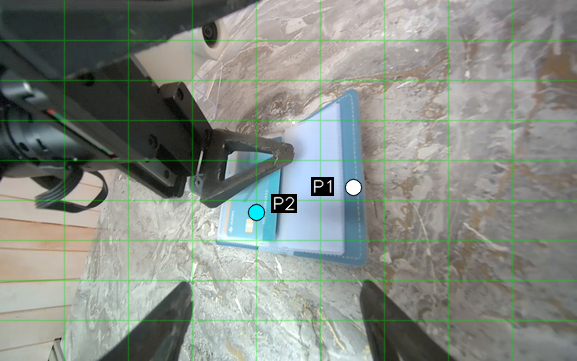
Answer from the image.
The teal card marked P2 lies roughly 83mm from the fingertips.
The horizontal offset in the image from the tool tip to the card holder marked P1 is 50mm to the right.
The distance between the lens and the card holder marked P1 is 124mm.
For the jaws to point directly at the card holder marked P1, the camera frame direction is up.
